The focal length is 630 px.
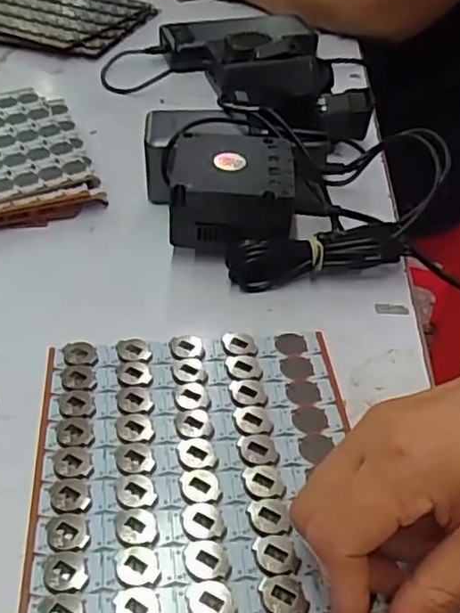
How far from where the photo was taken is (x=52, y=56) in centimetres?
66.7

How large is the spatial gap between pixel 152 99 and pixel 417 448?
1.546 feet

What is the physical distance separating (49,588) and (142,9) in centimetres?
68.7

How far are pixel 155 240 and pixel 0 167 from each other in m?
0.14

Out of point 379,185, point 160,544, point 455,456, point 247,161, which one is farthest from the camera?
point 379,185

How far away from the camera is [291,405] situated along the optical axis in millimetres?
331

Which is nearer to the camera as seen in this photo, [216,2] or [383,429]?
[383,429]

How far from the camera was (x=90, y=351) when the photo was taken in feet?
1.15

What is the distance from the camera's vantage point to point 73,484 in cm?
28.8

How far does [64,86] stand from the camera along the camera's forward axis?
0.61 metres

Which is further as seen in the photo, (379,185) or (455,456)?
(379,185)

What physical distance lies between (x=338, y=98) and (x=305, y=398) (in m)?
0.27

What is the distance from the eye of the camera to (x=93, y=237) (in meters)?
0.44

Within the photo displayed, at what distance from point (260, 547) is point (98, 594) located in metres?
0.07

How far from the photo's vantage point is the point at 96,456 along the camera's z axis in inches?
11.90

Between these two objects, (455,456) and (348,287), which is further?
(348,287)

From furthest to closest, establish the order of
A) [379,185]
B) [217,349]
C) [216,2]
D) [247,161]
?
1. [216,2]
2. [379,185]
3. [247,161]
4. [217,349]

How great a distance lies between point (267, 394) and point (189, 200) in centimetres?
12.8

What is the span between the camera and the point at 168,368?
1.132 ft

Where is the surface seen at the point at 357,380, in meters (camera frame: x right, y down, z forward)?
(0.070, 0.041, 0.348)

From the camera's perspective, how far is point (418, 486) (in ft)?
0.72

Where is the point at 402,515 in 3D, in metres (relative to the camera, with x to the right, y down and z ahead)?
(0.061, 0.074, 0.219)

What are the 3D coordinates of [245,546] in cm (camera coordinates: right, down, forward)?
(0.7, 10.6, 27.2)
